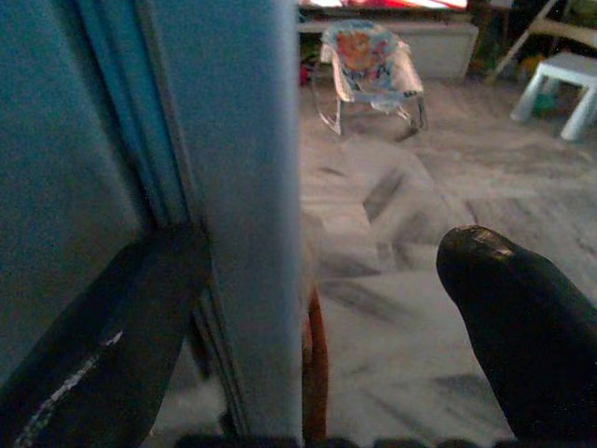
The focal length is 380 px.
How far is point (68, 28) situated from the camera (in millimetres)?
66

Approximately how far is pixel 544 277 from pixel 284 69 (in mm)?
69

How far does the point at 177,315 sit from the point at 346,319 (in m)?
0.95

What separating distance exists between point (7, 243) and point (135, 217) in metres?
0.03

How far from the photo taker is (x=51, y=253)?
0.09 meters

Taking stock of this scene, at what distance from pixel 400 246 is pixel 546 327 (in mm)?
1151

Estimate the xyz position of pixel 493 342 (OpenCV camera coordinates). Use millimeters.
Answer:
(40, 24, 79)

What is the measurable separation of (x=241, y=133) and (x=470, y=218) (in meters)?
1.35

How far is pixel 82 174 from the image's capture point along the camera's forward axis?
0.264ft

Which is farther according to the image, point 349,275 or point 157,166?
point 349,275

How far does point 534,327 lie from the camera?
68 mm

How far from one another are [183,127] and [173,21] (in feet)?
0.07

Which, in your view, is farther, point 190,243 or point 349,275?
point 349,275

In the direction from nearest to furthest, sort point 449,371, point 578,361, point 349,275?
point 578,361
point 449,371
point 349,275

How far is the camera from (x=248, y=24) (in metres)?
0.07

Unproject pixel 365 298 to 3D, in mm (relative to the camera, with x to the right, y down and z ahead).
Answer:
(173, 200, 1036)

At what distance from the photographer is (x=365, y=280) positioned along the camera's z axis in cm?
108.0

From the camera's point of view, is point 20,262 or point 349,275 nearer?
point 20,262

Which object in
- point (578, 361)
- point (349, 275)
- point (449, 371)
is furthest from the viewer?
point (349, 275)

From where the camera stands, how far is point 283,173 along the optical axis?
9.6 centimetres

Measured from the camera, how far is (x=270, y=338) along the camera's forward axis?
5.44 inches

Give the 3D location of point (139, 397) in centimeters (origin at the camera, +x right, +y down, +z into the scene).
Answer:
(-2.8, 3.0, 6.5)

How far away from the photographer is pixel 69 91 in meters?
0.07
